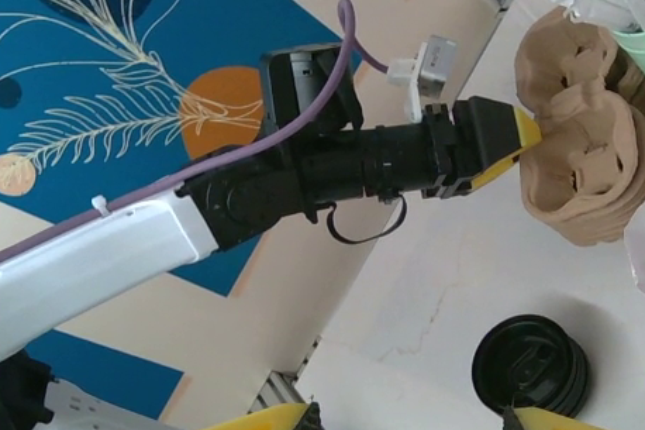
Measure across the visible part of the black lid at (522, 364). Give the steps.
Real size ~ 9.6 cm
Edges: (474, 362), (589, 367)
Apparent size = sqrt((589 - 474)**2 + (367 - 362)**2) = 115 px
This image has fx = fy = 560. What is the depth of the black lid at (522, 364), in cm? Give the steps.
Depth = focal length * real size / apparent size = 560 * 9.6 / 115 = 46.7 cm
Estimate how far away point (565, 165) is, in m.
0.499
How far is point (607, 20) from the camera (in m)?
0.384
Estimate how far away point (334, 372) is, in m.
0.752
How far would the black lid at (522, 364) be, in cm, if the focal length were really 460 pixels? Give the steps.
Depth = focal length * real size / apparent size = 460 * 9.6 / 115 = 38.4 cm
